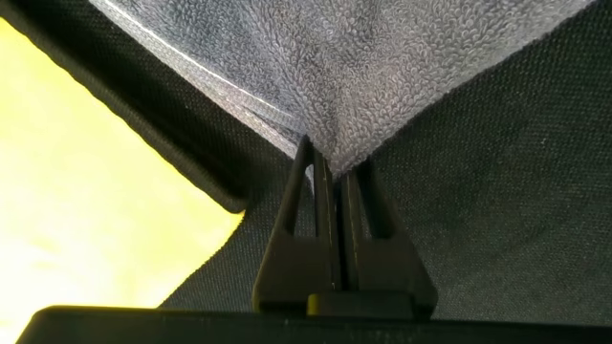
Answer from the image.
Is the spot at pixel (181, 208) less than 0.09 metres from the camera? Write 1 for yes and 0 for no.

0

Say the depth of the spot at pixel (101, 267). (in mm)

Around 154 millimetres.

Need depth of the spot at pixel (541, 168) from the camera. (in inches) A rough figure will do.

Close to 4 inches.

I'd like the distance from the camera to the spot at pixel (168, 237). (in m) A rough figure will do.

0.14 metres.

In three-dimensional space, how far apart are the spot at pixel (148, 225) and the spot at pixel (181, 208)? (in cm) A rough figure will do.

Approximately 2 centimetres.

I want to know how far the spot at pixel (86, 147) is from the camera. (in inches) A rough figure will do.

5 inches, roughly.

